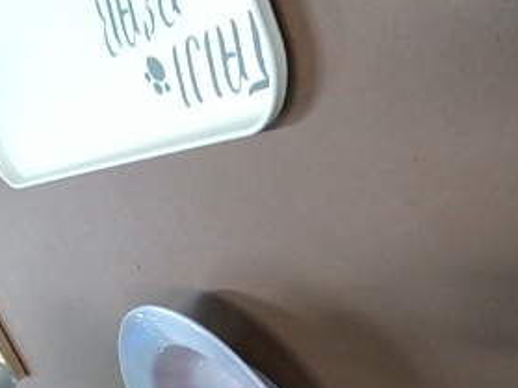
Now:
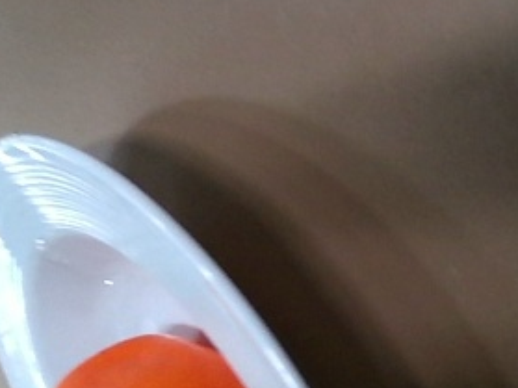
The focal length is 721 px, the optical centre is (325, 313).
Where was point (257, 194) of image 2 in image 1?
[280, 341]
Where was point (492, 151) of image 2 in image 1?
[371, 357]
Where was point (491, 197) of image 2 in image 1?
[371, 371]
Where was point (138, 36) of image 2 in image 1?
[223, 263]
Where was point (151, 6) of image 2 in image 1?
[231, 256]
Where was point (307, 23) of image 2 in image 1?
[302, 292]
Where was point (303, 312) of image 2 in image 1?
out of view
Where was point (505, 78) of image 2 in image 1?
[373, 337]
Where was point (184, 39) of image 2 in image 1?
[247, 275]
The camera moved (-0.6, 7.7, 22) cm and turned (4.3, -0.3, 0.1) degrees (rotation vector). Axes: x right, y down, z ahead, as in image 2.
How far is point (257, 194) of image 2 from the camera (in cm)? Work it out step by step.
Match in image 1: (280, 341)
Lens distortion: small
Corrected for the turn = (280, 341) rotated by (-4.3, 0.3, -0.1) degrees = (284, 396)
Shift in y = 396 − 194 = 202 px
Pixels from centre = 396 − 313 = 83 px
Depth = (focal length × move down − pixels from centre × move ahead) ÷ shift = (721 × 7.7 − 83 × 22) ÷ 202 = (5551.7 − 1826) ÷ 202 = 3725.7 ÷ 202 = 18.4 cm
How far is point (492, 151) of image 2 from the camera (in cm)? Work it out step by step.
Match in image 1: (371, 357)
Lens distortion: small
Corrected for the turn = (371, 357) rotated by (-4.3, 0.3, -0.1) degrees = (375, 412)
Shift in y = 412 − 151 = 261 px
Pixels from centre = 412 − 313 = 99 px
Depth = (focal length × move down − pixels from centre × move ahead) ÷ shift = (721 × 7.7 − 99 × 22) ÷ 261 = (5551.7 − 2178) ÷ 261 = 3373.7 ÷ 261 = 12.9 cm
